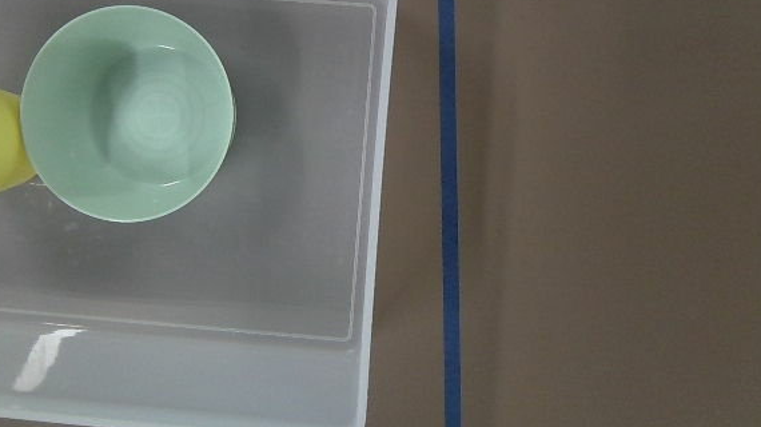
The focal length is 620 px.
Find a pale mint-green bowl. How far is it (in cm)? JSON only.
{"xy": [128, 103], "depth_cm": 38.7}
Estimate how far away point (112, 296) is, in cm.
38.7
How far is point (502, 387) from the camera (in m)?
0.379
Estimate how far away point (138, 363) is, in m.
0.357
